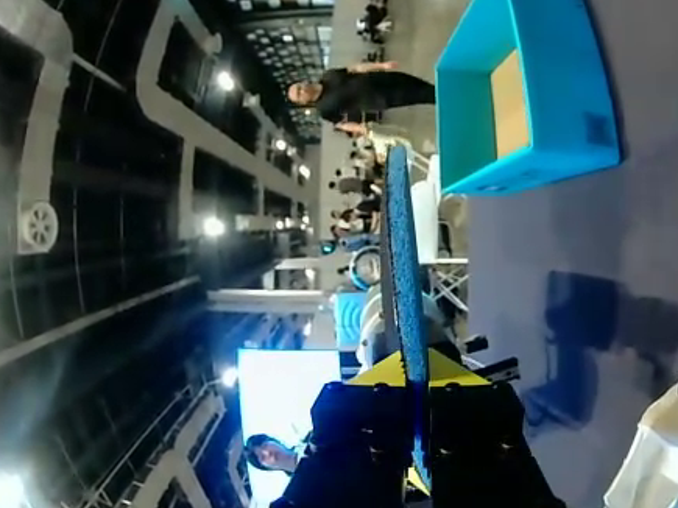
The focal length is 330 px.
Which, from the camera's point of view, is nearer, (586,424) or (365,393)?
(365,393)

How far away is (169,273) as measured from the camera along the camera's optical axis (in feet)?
18.46

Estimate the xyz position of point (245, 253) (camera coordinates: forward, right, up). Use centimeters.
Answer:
(736.3, -216.8, -0.6)

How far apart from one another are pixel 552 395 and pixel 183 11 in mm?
7238

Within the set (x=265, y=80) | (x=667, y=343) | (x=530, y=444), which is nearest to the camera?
(x=667, y=343)

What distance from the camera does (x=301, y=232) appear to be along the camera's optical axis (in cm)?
752.7

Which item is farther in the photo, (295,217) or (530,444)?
(295,217)

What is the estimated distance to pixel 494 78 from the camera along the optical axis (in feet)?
1.95

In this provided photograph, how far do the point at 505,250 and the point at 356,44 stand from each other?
271.18 inches

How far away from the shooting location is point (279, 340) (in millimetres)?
6814

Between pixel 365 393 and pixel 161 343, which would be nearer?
pixel 365 393

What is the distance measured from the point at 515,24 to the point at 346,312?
3082mm

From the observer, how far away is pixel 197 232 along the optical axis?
6324 mm

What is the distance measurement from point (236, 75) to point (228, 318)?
17.861 feet

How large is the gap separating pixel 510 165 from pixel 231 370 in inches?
298.89

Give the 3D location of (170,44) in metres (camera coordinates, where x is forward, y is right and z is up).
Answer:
(4.625, -3.430, 3.659)

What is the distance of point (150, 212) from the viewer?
5126mm

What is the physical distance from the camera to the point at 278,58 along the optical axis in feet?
22.45

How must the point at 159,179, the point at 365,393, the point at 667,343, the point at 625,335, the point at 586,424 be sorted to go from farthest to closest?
the point at 159,179, the point at 586,424, the point at 625,335, the point at 667,343, the point at 365,393

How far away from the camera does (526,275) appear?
54.5 centimetres

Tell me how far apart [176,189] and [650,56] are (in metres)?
6.62

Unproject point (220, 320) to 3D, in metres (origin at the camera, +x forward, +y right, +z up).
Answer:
(6.850, -2.666, -1.453)

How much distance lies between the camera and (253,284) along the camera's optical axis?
24.014ft
